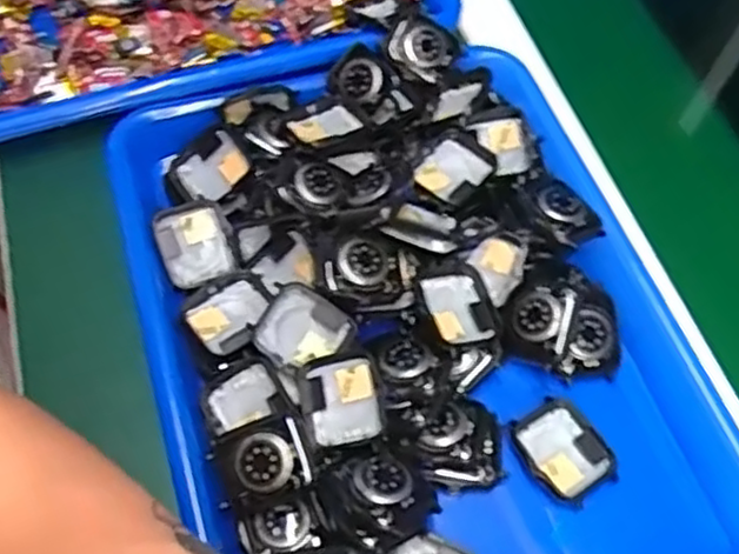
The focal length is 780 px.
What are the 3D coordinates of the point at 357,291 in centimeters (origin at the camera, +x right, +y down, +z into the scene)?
(-0.6, 0.7, 37.1)

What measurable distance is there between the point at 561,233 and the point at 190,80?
220 mm

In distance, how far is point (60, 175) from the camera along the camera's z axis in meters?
0.464

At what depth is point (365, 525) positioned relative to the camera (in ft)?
1.049

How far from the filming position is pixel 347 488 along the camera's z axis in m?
0.329

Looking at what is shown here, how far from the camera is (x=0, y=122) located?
0.414 meters

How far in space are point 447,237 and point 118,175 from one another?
0.591 ft

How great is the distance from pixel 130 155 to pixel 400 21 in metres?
0.173

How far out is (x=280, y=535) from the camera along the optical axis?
33.6 cm

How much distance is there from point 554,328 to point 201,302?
0.173m

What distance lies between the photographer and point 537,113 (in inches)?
18.05

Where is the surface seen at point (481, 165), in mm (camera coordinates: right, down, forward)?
(59, -59, 414)

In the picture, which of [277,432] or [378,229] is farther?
[378,229]

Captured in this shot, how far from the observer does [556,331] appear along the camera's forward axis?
1.249 feet

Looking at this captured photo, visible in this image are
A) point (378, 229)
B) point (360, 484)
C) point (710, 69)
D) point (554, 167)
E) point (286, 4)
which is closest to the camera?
point (360, 484)

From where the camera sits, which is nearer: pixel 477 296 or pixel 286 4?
pixel 477 296

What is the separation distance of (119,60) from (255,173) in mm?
118

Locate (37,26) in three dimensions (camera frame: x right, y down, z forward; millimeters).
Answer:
(-203, -153, 477)

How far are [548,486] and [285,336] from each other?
14.0 centimetres

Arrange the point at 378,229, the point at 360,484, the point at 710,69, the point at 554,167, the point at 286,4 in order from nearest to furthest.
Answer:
the point at 360,484 → the point at 378,229 → the point at 554,167 → the point at 286,4 → the point at 710,69

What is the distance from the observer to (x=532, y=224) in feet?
1.317

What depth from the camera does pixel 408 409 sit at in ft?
1.157

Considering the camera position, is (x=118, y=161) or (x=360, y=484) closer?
(x=360, y=484)
